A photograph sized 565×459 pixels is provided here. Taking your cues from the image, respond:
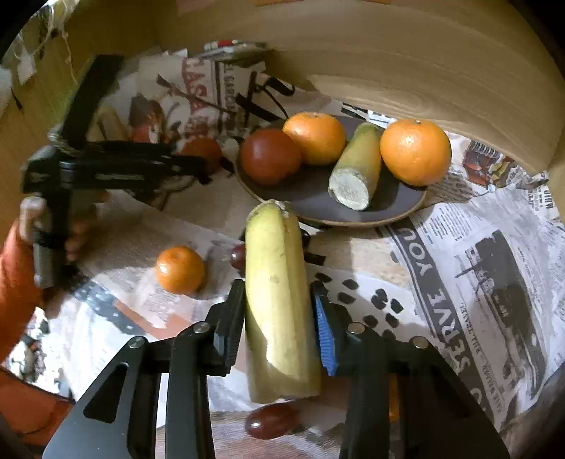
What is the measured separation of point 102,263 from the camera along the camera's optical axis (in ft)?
0.510

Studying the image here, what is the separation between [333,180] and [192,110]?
0.246 meters

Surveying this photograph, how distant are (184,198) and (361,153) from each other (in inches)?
6.87

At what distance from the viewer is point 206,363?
0.064 metres

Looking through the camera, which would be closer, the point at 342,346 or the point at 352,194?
the point at 342,346

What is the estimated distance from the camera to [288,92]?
0.256 metres

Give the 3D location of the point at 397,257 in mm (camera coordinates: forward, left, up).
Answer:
(140, -87, -16)

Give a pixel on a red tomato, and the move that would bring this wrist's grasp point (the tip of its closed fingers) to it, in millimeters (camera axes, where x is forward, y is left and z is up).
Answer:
(269, 155), offset (29, 6, 96)

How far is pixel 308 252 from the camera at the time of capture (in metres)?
0.155

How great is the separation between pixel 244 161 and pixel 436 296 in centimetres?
17.8

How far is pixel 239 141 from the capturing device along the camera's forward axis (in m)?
0.264

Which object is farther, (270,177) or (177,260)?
(270,177)

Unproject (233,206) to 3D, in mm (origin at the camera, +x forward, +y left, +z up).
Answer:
(194, 38, 25)

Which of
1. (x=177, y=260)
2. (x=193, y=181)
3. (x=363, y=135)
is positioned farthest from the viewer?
(x=193, y=181)

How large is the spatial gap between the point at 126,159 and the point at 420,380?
19.1 centimetres

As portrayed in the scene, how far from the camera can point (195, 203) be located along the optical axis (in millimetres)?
204

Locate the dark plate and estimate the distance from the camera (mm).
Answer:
(317, 197), 177 mm

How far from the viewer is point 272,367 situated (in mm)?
77

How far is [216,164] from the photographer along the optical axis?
0.740ft

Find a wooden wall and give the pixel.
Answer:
[406, 63]
